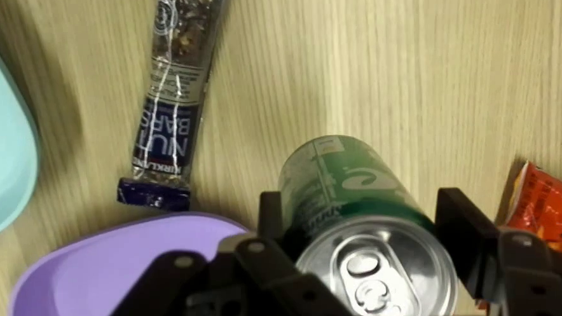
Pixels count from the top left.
The surface at [16, 28] appears at a camera distance of 272 millimeters.
The surface at [127, 96] sits 291 millimeters from the camera.
Measured in 3D, the distance from the surface at [140, 240] to the surface at [466, 151] is 232 millimeters.
The distance between the camera and the surface at [360, 239] comes out to 145 millimeters.
The estimated depth of the surface at [338, 180] from the camera is 171 millimeters.
